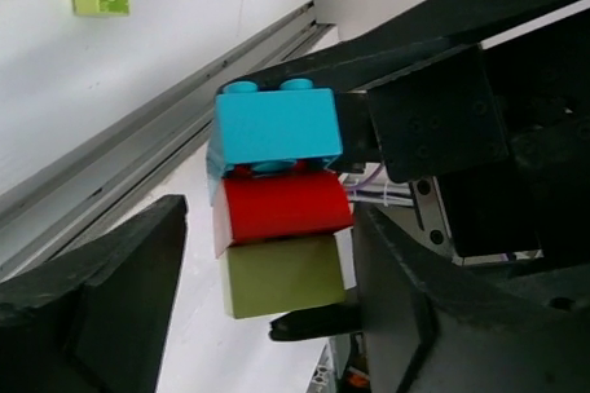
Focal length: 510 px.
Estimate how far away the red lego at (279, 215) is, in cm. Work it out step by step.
Actual size ≈ 1.6 cm
Opposite edges: (272, 178), (284, 236)
Apparent size = √((284 − 272)² + (236 − 178)²) = 59 px
Depth = focal length × actual size / apparent size = 510 × 1.6 / 59 = 13.8 cm
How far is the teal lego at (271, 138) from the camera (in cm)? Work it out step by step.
Actual size ≈ 2.2 cm
Opposite edges: (261, 90), (278, 170)
Apparent size = √((278 − 261)² + (170 − 90)²) = 82 px
Depth = focal length × actual size / apparent size = 510 × 2.2 / 82 = 13.7 cm
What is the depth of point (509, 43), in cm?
18.0
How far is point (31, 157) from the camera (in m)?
0.31
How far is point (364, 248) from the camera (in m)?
0.12
